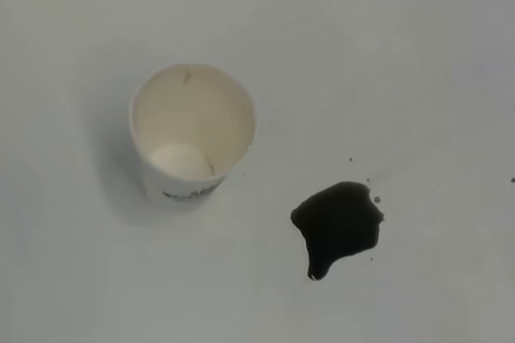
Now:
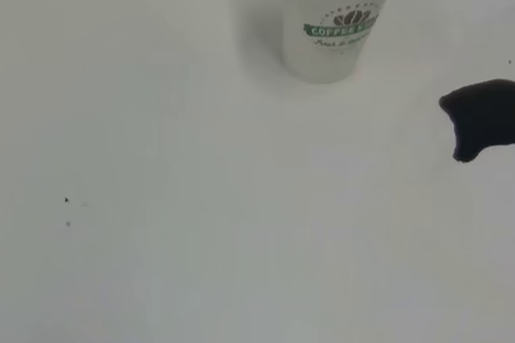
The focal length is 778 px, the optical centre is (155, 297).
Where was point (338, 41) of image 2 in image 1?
[195, 195]
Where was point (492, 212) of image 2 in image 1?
[346, 328]
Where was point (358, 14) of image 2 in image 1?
[211, 183]
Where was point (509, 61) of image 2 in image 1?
[348, 160]
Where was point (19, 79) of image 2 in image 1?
out of view
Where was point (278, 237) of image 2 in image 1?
out of view
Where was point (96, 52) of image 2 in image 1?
out of view
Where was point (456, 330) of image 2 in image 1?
out of view
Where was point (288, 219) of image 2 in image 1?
out of view
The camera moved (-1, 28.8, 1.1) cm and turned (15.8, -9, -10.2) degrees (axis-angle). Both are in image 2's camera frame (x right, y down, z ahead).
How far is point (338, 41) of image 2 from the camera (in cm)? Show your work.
Match in image 1: (195, 195)
Lens distortion: small
Corrected for the turn = (195, 195) rotated by (-15.8, 9, 10.2) degrees = (319, 431)
Shift in y = 431 − 41 = 390 px
Pixels from centre = 431 − 297 = 134 px
Depth = (focal length × move down − pixels from centre × move ahead) ÷ shift = (778 × 28.8 − 134 × 1.1) ÷ 390 = (22406.4 − 147.4) ÷ 390 = 22259 ÷ 390 = 57.1 cm
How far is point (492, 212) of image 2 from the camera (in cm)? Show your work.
Match in image 1: (346, 328)
Lens distortion: small
Corrected for the turn = (346, 328) rotated by (-15.8, 9, 10.2) degrees = (468, 608)
Shift in y = 608 − 212 = 396 px
Pixels from centre = 608 − 297 = 311 px
Depth = (focal length × move down − pixels from centre × move ahead) ÷ shift = (778 × 28.8 − 311 × 1.1) ÷ 396 = (22406.4 − 342.1) ÷ 396 = 22064.3 ÷ 396 = 55.7 cm
